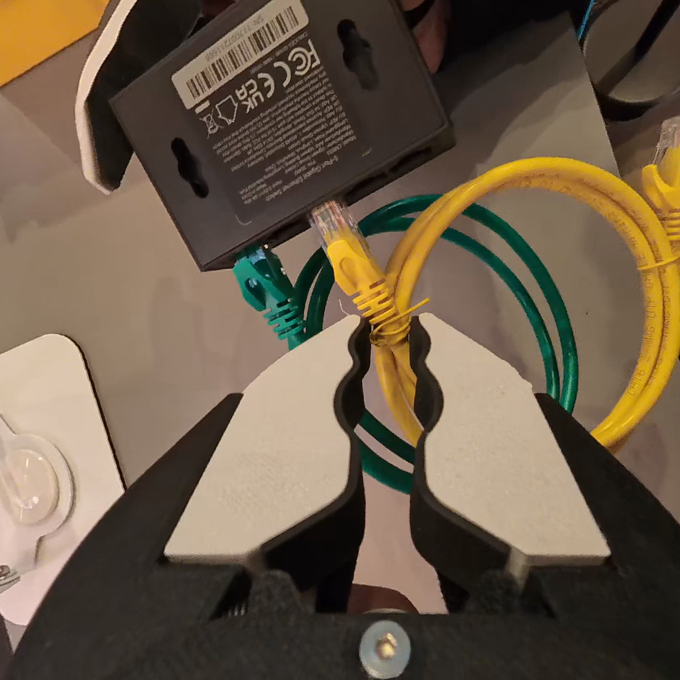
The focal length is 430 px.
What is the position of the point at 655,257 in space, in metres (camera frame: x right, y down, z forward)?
(0.108, -0.028, 0.134)

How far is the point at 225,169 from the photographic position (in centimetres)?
12.5

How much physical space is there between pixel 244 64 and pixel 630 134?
11.88 inches

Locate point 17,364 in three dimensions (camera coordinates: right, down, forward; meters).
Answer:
(-0.265, 0.022, 0.391)

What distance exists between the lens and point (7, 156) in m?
0.393

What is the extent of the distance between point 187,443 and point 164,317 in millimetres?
283

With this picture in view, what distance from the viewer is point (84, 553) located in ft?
0.219

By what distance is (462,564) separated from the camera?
0.216ft

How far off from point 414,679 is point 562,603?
0.023 metres

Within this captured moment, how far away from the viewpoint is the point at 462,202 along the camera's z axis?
0.130 meters

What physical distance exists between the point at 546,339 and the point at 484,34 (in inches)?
7.45

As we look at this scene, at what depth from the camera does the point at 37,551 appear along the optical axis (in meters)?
0.386

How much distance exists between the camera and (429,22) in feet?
0.641

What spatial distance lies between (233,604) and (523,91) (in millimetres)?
302

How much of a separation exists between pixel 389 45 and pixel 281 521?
0.109 meters

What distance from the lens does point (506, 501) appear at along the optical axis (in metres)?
0.066

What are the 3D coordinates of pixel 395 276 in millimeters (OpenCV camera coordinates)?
(18, -20, 133)

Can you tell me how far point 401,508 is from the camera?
285 millimetres
